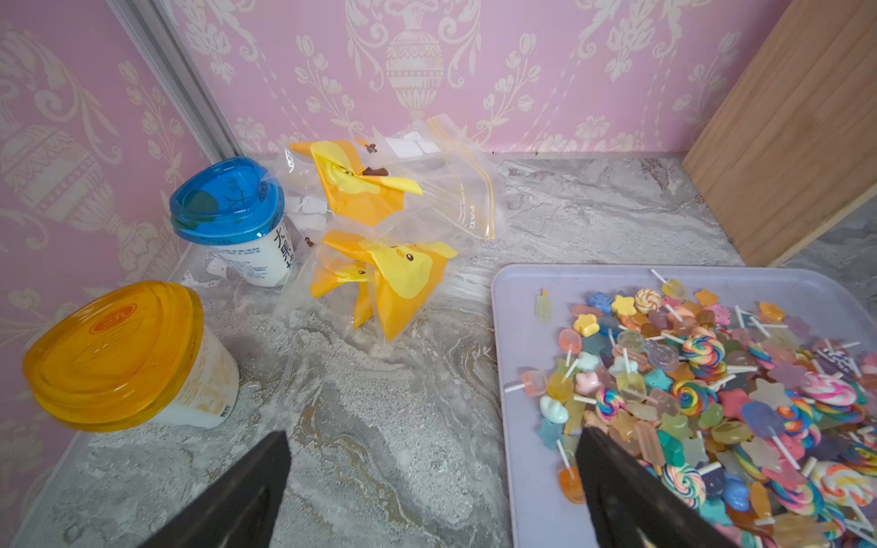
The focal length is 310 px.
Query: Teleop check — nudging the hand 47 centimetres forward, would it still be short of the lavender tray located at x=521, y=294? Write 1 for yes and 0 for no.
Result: 0
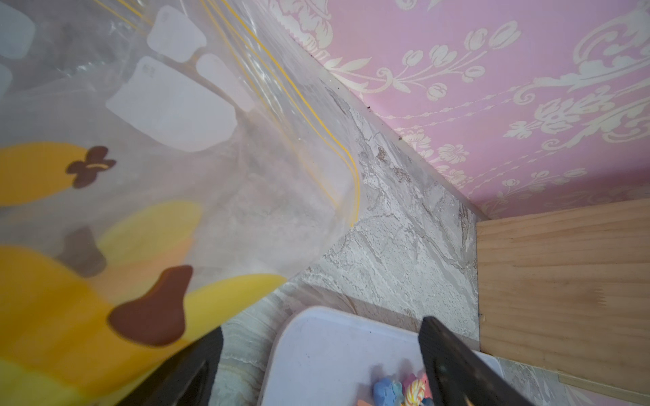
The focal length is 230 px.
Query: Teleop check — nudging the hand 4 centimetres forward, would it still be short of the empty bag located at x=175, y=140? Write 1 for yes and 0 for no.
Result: 1
